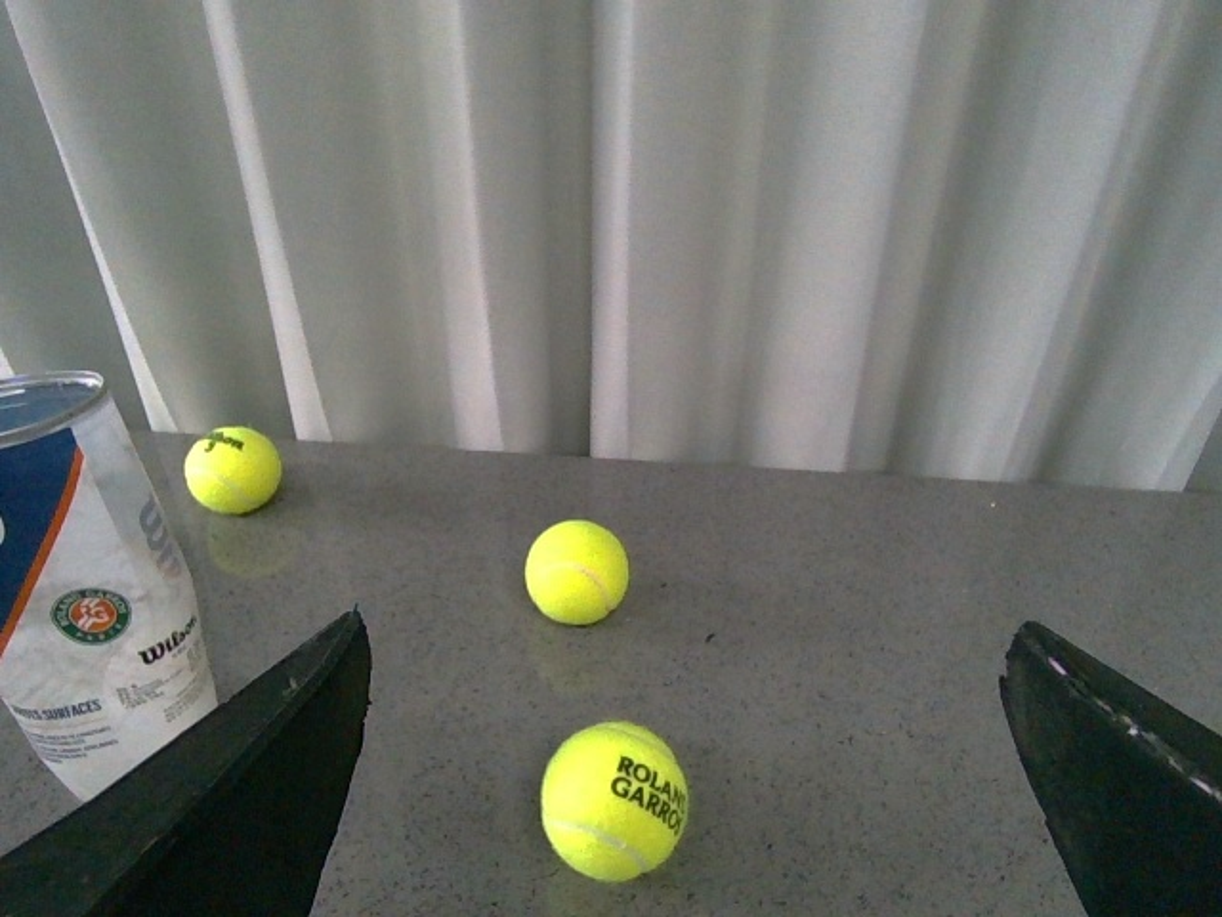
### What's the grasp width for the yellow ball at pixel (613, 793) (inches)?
Approx. 2.6 inches

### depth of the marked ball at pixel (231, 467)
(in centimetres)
Approx. 57.7 centimetres

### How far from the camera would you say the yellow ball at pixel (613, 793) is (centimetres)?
Approx. 32.8 centimetres

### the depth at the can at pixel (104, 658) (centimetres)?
Approx. 30.1 centimetres

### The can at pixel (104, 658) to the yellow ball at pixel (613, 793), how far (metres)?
Approx. 0.216 metres

